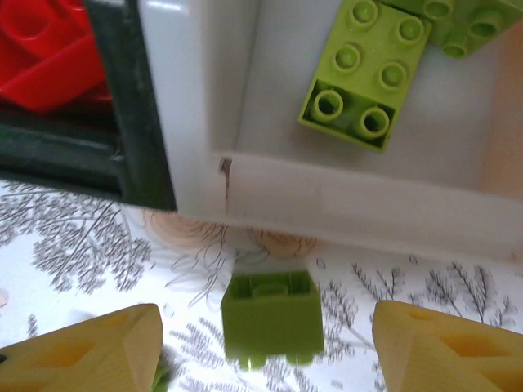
Input: Rotating the picture 90 degrees counterclockwise, which would sit farther right, the green brick near (466, 24) or the lime green lego near (271, 312)?
Output: the lime green lego
Input: If I want to set a napkin beside the green brick near (466, 24) on the side away from the lime green lego near (271, 312), which side of the green brick near (466, 24) is that in the image, left or right?
Output: right
Input: With the origin at the green brick near (466, 24) and x increasing to the left in the image, is the lime green lego near (271, 312)'s x coordinate negative or positive?
Output: positive
Input: With pixel rows counted downward from the top edge, which has the larger row number, the green brick near (466, 24) or the lime green lego near (271, 312)?
Output: the lime green lego
